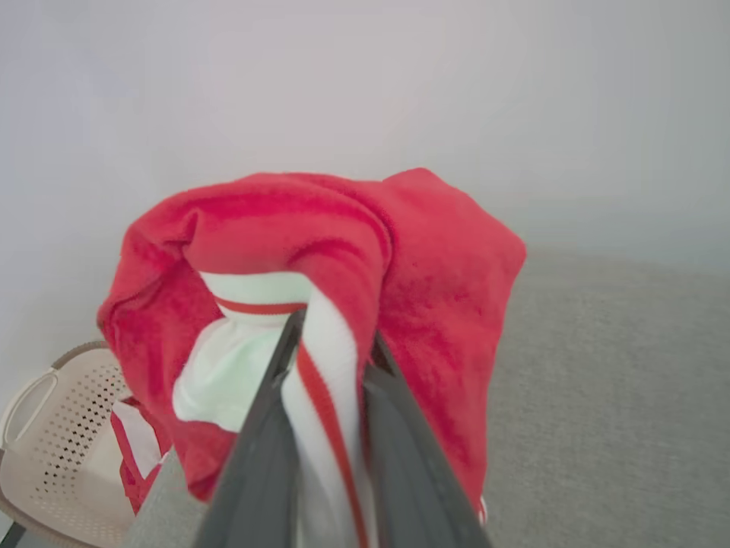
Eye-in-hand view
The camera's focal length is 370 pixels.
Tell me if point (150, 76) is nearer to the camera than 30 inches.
yes
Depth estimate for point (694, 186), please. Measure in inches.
~14.2 inches
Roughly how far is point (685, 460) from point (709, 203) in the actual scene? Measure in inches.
~10.9 inches
